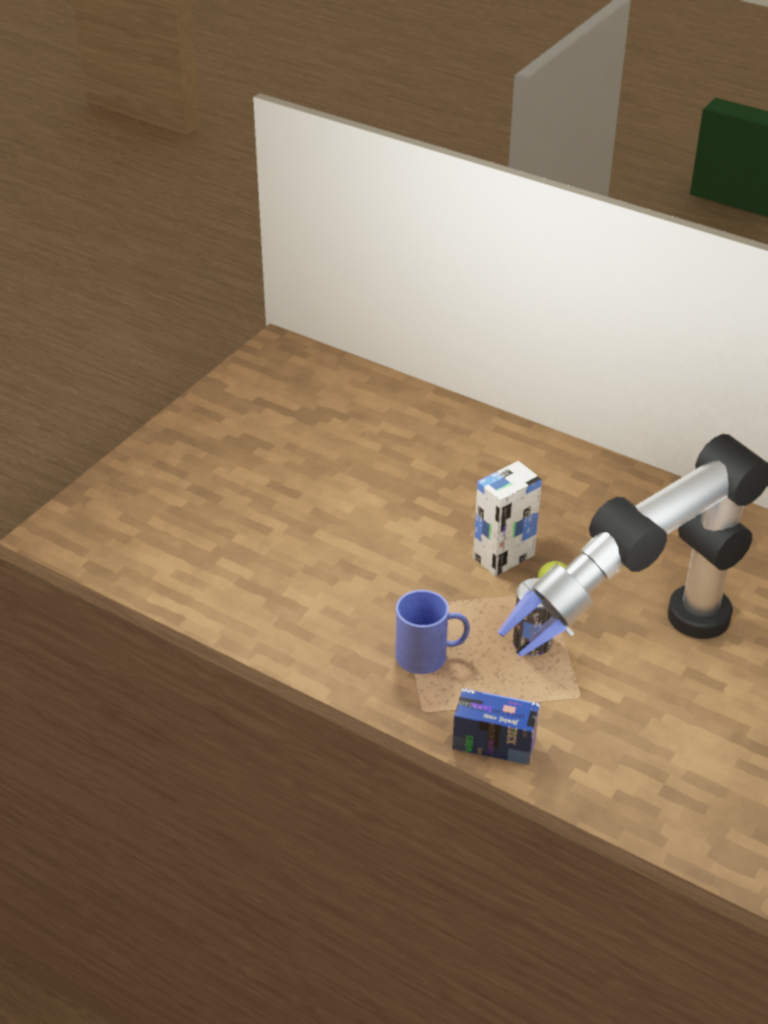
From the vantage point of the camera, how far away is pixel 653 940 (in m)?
1.680

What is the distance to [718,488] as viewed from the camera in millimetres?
2310

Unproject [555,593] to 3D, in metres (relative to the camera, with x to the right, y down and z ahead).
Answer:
(0.255, 0.121, 2.237)

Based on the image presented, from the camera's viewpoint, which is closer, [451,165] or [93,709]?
[93,709]

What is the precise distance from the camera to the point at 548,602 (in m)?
2.250

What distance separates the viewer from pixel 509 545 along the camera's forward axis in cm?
261.1

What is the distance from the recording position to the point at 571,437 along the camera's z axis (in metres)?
2.937

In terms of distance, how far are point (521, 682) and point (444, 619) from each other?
0.171 metres

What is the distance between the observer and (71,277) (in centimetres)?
464.9

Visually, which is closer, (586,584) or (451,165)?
(586,584)

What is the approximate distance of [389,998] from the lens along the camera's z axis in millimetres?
2098

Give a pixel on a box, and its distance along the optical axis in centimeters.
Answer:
(495, 726), 227.9 centimeters

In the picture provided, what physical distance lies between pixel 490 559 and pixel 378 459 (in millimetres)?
372

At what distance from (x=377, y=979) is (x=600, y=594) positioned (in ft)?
2.689

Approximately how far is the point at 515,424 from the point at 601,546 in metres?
0.747

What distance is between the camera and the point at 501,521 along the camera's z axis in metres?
2.556

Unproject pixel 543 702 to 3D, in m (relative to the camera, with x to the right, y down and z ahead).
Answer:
(0.256, 0.306, 2.414)

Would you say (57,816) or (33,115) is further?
(33,115)
